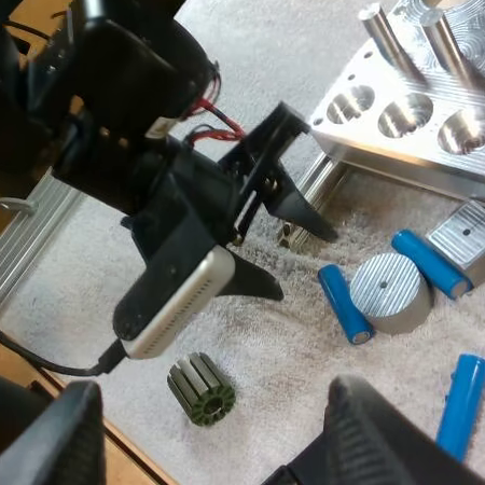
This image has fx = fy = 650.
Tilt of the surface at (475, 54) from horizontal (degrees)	1
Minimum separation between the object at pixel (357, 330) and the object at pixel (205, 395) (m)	0.09
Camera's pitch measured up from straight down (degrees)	45
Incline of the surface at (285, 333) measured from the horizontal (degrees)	0
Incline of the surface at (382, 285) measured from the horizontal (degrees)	2
